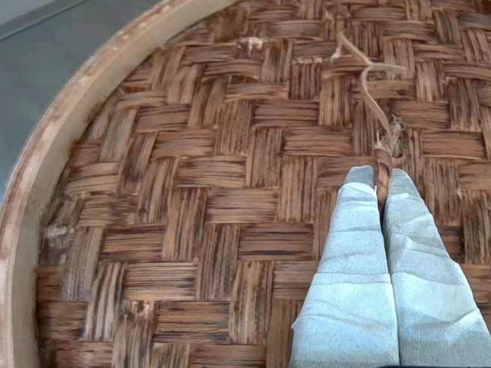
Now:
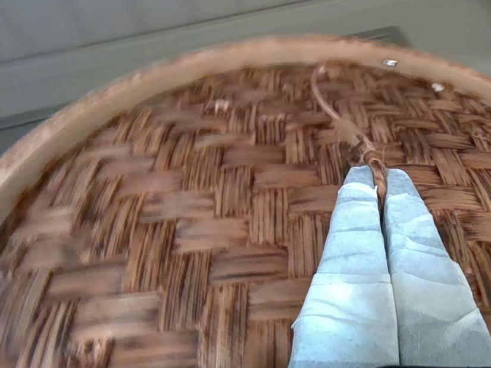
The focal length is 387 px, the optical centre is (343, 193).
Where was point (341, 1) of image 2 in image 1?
out of view
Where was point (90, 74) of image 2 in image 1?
out of view
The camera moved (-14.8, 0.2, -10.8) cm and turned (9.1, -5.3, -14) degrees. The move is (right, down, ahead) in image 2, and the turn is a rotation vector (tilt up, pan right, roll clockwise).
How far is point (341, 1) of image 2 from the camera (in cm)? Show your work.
Same point in image 1: out of view, so can't triangulate
Estimated depth ~ 69.3 cm
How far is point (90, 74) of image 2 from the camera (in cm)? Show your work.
Same point in image 1: out of view, so can't triangulate
Estimated depth ~ 56.5 cm
